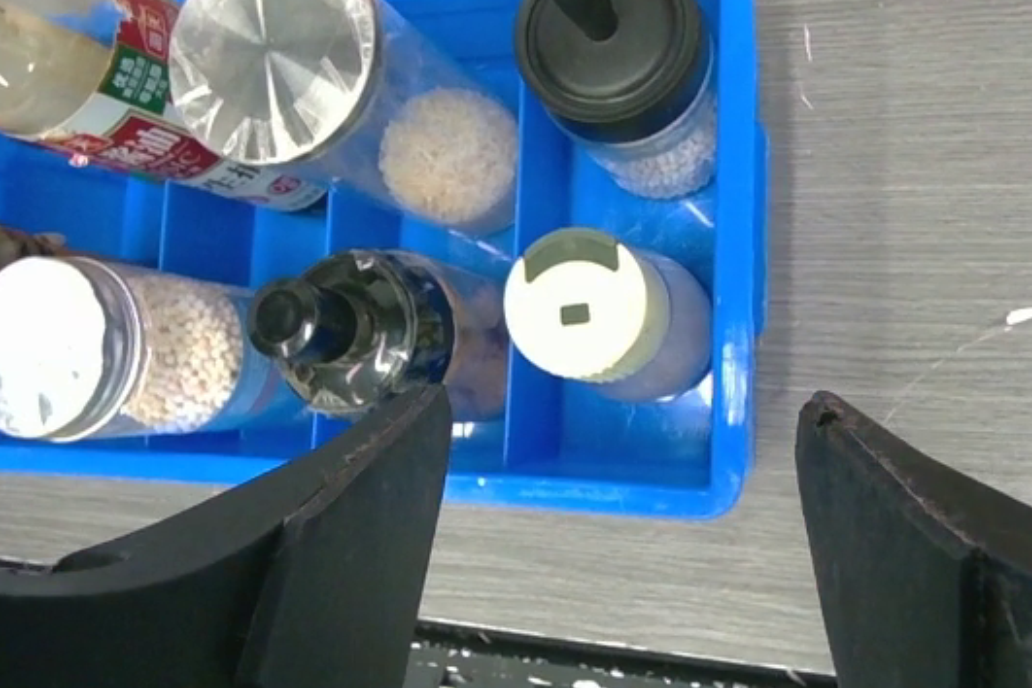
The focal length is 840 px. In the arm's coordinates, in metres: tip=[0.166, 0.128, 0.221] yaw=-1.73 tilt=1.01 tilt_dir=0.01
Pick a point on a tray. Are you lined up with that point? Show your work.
Tray: at (599, 434)
Where the gripper would land if lowered vertically: (724, 407)
Gap right in the image ≈ -0.067 m
Gap up in the image ≈ -0.012 m
Image right, in the arm's axes = (cos(yaw), sin(yaw)) = (cos(-1.73), sin(-1.73)) = (-0.159, -0.987)
Image up, in the arm's axes = (-sin(yaw), cos(yaw)) = (0.987, -0.159)
Move = gap right · image right + gap up · image up = -0.067 · (-0.159, -0.987) + (-0.012) · (0.987, -0.159) = (-0.001, 0.068) m
New position = tip + move = (0.166, 0.128) + (-0.001, 0.068) = (0.165, 0.196) m
Length of the move = √((-0.001)² + 0.068²) = 0.068 m
Lined up (within 0.02 m)? 0.068 ≥ 0.02, so no
